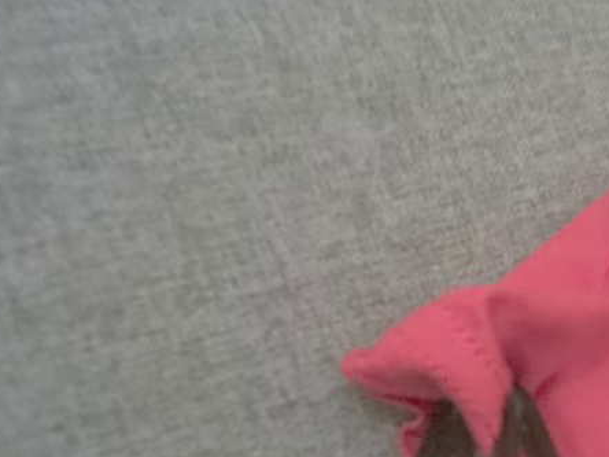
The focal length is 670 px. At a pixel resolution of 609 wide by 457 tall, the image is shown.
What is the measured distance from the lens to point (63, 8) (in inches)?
4.19

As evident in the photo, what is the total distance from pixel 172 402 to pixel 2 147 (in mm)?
38

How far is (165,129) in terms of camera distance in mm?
101

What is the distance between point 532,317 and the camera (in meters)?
0.093

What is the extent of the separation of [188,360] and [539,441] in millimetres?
46

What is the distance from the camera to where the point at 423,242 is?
10.0 centimetres

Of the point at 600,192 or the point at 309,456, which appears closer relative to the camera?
the point at 309,456

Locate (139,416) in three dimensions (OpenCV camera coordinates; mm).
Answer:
(-20, 23, 87)

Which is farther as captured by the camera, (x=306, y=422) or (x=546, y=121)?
(x=546, y=121)

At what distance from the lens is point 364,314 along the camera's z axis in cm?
9.5

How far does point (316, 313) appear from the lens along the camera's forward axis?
9.4 cm

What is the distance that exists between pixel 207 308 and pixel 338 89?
0.126ft

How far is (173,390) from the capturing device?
0.089 meters

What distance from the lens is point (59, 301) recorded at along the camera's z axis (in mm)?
91

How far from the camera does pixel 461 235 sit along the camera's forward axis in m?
0.101

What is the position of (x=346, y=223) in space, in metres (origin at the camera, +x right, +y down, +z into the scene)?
(0.006, -0.001, 0.100)

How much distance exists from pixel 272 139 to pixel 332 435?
0.140 ft

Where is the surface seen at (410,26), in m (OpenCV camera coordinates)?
(0.017, -0.032, 0.114)
